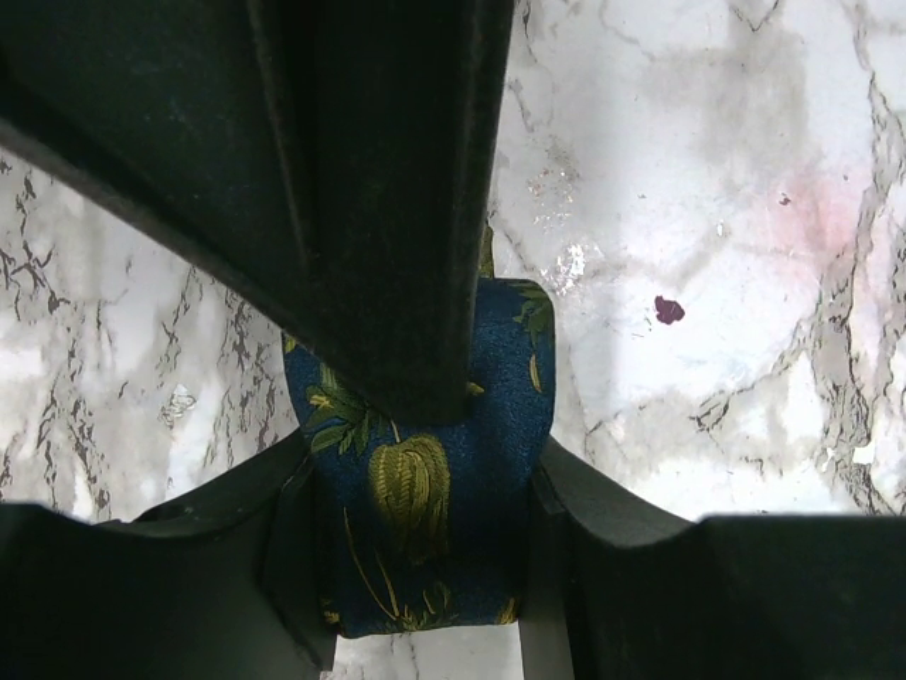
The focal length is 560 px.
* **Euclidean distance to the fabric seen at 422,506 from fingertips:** 0.051m
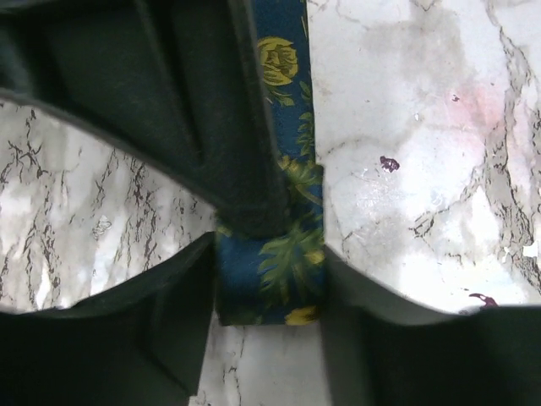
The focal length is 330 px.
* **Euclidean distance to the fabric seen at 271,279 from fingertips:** 0.038m
